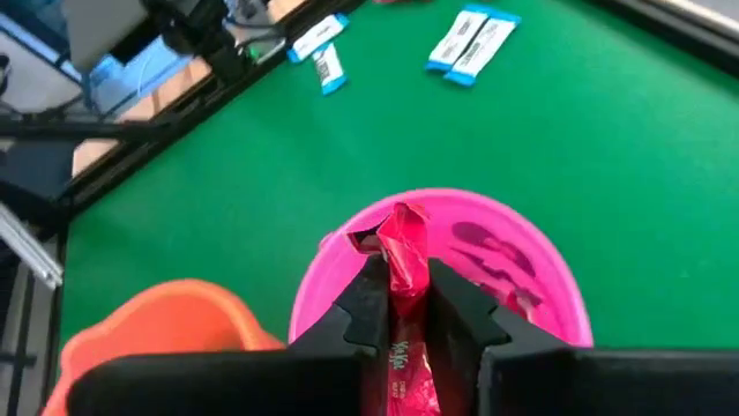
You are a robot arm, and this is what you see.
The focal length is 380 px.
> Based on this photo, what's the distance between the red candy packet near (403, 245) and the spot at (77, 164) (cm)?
74.2 cm.
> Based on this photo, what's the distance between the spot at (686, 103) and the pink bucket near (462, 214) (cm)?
22.5 cm.
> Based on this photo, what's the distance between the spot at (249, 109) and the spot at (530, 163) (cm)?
38.1 cm.
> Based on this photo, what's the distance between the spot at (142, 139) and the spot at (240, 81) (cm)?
16.1 cm.
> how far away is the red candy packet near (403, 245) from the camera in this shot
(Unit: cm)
9.4 cm.
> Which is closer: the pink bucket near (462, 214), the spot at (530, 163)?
The pink bucket near (462, 214).
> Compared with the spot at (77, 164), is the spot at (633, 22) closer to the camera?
Yep.
